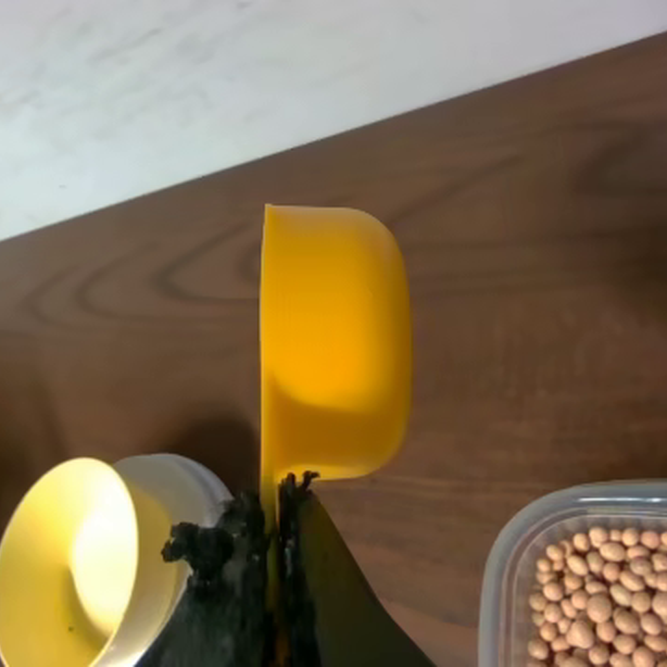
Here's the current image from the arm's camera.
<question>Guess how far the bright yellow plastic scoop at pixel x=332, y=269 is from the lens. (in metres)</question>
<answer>Roughly 0.104 metres.</answer>
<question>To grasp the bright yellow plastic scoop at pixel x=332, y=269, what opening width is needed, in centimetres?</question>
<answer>I'd say 2.6 centimetres.</answer>
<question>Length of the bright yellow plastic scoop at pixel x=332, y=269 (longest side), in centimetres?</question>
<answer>Maybe 4.8 centimetres.</answer>
